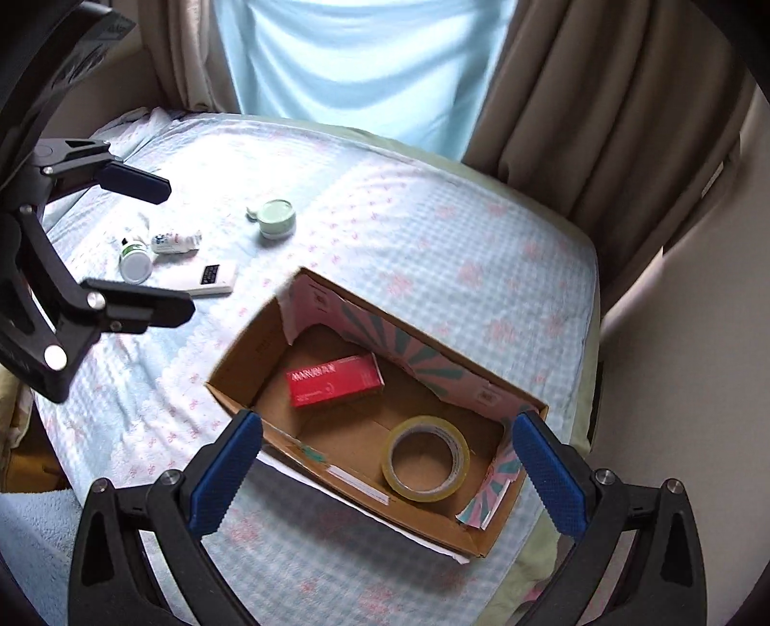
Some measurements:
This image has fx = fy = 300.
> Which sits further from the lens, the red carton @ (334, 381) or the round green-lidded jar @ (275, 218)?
The round green-lidded jar.
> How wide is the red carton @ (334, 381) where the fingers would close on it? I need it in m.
0.044 m.
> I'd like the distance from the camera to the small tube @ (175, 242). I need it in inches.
16.5 in.
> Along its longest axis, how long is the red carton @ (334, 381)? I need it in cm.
10.4 cm.
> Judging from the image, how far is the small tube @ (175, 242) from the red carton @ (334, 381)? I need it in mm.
399 mm.
